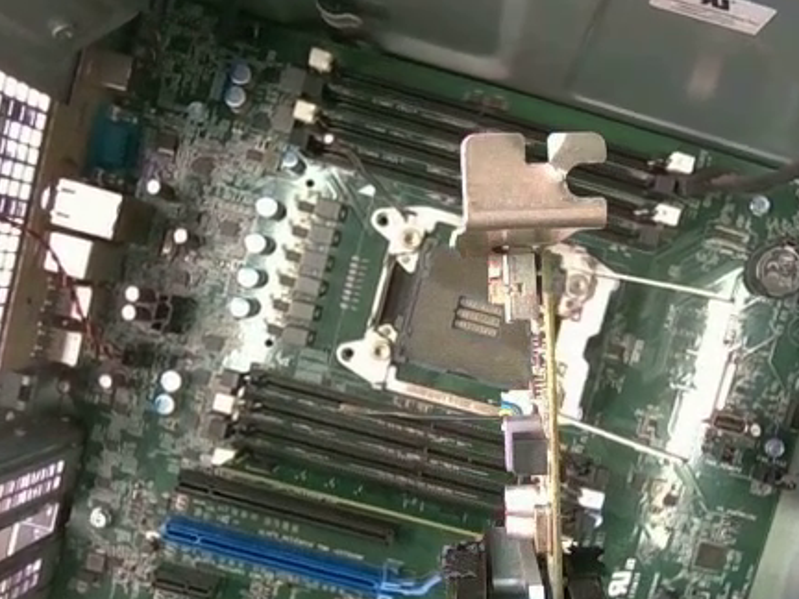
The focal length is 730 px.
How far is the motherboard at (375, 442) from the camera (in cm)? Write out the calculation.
True size ≈ 29.1 cm
Edges: (79, 374), (766, 532)
Size in pixels = √((766 - 79)² + (532 - 374)²) = 705 px
Distance = focal length · true size / size in pixels = 730 · 29.1 / 705 = 30.1 cm
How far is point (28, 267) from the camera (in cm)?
26.0
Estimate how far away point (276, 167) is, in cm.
29.0
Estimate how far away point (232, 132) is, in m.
0.289
